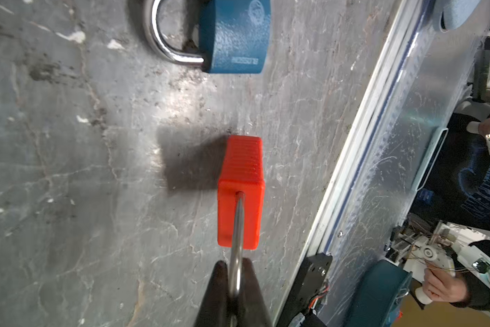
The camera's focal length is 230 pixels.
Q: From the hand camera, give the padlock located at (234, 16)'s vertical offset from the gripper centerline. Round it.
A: 9cm up
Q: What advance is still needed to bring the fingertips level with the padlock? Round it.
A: 6cm
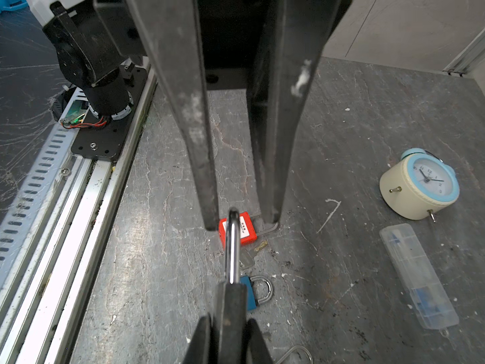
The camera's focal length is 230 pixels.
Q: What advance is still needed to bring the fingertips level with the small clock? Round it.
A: 22cm
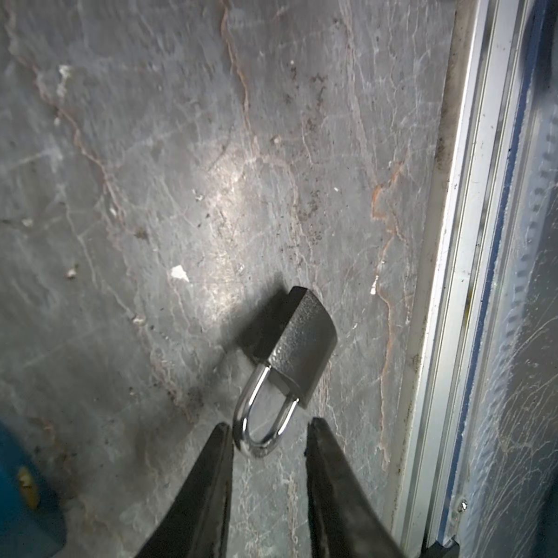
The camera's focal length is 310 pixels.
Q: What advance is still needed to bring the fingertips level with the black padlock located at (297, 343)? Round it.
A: 2cm
